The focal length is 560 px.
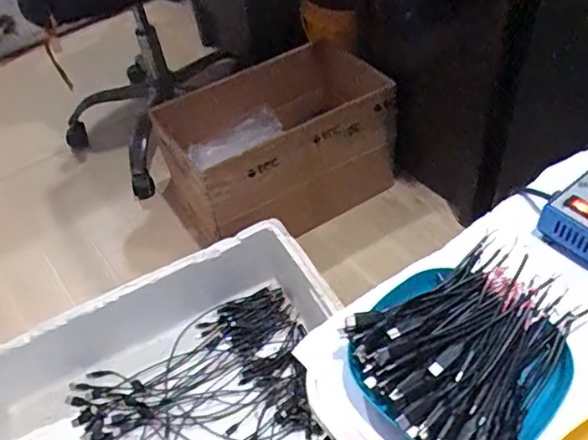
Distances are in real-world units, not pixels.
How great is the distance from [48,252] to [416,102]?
1.011 metres

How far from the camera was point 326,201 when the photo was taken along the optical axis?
46.84 inches

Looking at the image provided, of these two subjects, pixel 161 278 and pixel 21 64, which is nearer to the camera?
pixel 161 278

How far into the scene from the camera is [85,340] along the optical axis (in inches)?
37.87

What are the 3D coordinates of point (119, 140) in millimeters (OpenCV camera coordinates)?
(-555, -254, 1770)

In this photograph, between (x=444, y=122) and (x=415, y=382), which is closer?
(x=415, y=382)

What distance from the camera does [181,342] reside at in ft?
3.419

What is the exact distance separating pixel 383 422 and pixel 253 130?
2.847 ft

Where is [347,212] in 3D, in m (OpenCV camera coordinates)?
(0.118, -0.016, 1.235)

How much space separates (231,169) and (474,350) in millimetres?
685

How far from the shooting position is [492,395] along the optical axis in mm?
371

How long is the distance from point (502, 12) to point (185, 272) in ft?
2.183

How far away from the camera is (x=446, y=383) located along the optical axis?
37.4 cm

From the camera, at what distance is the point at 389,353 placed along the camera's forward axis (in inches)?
15.03

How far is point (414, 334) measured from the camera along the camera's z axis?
1.309 feet

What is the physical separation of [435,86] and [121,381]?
823 millimetres

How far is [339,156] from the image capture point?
3.676ft

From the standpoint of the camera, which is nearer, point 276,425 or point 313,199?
point 276,425

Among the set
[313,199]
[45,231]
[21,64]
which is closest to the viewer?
[313,199]

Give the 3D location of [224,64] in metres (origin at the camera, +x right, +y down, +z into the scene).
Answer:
(-0.197, -0.437, 1.568)

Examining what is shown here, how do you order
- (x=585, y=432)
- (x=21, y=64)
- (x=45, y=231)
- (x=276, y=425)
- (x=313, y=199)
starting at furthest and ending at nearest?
(x=21, y=64) > (x=45, y=231) > (x=313, y=199) > (x=276, y=425) > (x=585, y=432)

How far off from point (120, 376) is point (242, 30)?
1011 mm

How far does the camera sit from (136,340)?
1021 mm
